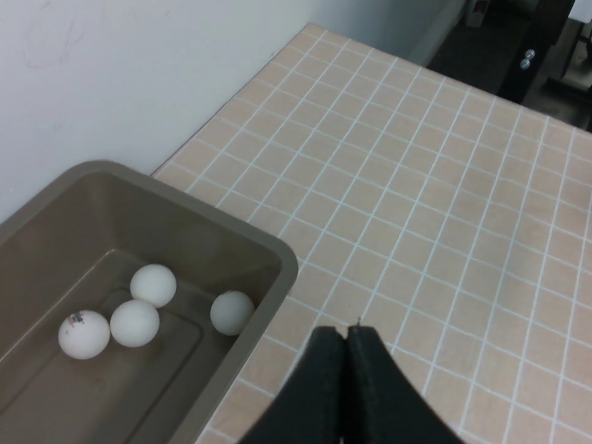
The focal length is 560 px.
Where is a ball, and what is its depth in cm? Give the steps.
Position in the image: (84, 332)
Edge pixels: (84, 310), (84, 359)
Size in the image = 359 - 310 = 49 px
True size ~ 4.0 cm
Distance from the camera = focal length * true size / size in the image = 560 * 4.0 / 49 = 45.7 cm
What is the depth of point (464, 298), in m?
0.58
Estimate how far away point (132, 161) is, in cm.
56.6
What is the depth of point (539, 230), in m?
0.66
